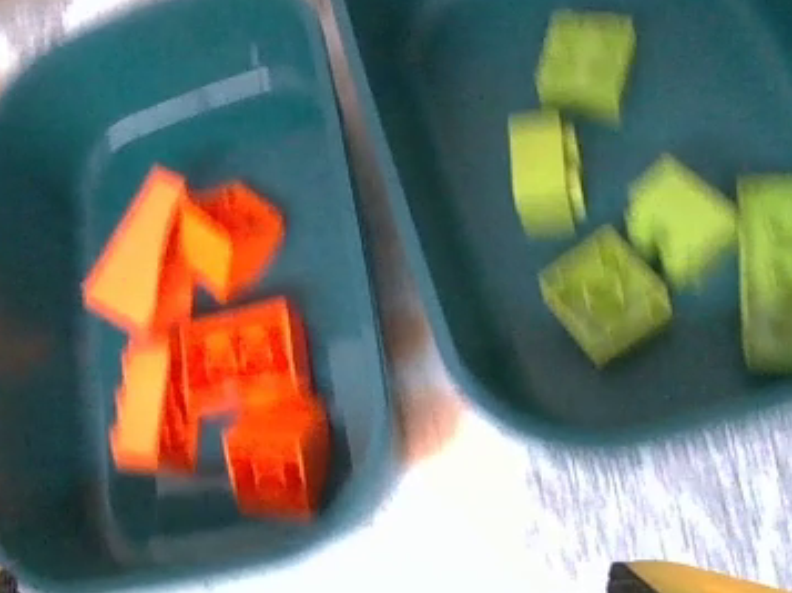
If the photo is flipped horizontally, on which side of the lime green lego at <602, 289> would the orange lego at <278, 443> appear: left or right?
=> right
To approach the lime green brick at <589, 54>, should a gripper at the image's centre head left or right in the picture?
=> right
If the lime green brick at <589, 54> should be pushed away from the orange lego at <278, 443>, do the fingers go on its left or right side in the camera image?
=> left
